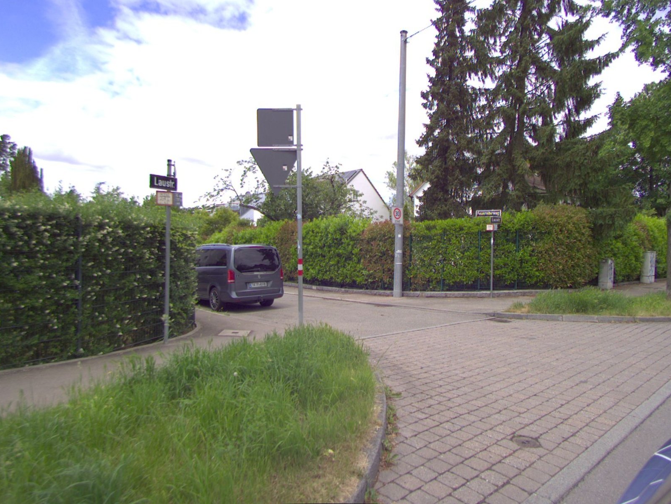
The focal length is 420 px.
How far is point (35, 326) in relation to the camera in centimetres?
493

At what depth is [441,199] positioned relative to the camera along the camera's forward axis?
16528mm

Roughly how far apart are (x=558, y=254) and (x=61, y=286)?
13913mm

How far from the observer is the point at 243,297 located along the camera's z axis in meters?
11.6

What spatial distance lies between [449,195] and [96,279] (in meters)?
13.6

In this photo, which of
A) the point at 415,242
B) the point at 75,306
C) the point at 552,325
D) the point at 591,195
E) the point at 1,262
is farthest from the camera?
the point at 591,195

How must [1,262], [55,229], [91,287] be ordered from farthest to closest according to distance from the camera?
[91,287], [55,229], [1,262]

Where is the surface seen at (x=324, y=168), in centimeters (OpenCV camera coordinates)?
(-58, -424, 2187)

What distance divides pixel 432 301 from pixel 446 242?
219cm

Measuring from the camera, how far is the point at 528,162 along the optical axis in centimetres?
1466

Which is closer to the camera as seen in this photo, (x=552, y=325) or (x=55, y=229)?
(x=55, y=229)

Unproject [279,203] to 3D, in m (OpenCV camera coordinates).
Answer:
(-3.32, -2.74, 24.57)

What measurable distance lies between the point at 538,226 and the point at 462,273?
310 cm

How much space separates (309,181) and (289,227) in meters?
5.43

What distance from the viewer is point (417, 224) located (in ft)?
49.0

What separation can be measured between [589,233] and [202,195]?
1909cm

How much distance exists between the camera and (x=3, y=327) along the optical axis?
4574 millimetres

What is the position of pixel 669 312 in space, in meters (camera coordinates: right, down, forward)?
(7.91, 1.37, 9.90)

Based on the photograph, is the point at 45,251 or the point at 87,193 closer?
the point at 45,251

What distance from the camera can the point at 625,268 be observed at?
56.2ft

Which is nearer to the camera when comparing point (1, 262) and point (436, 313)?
point (1, 262)

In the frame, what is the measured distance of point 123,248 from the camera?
5660 mm

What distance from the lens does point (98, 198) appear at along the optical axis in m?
5.29
